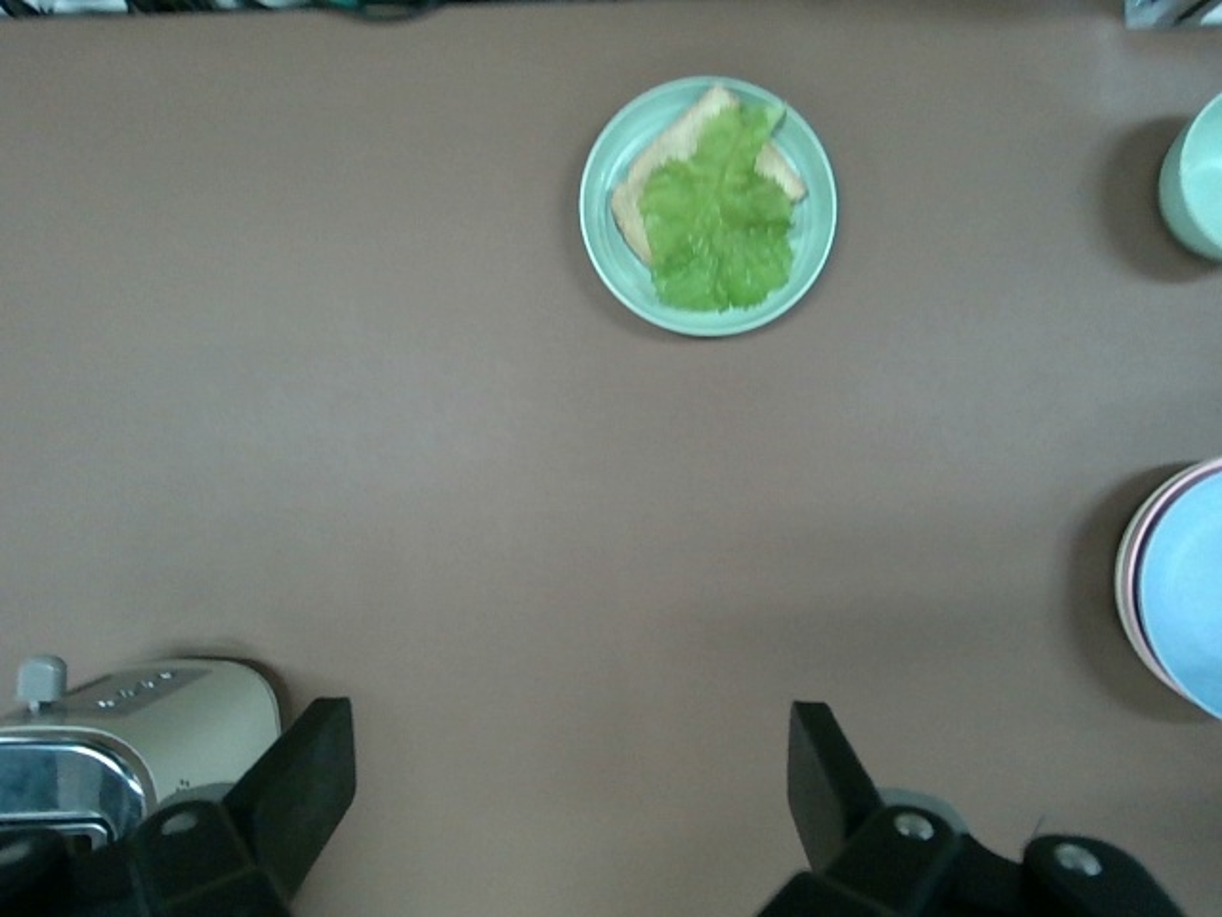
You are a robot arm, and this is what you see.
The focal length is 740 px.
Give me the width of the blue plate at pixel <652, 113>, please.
19.8 cm

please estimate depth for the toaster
40.5 cm

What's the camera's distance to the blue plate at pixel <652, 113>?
57.9 cm

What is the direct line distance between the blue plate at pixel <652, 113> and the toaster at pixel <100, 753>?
56.4 cm

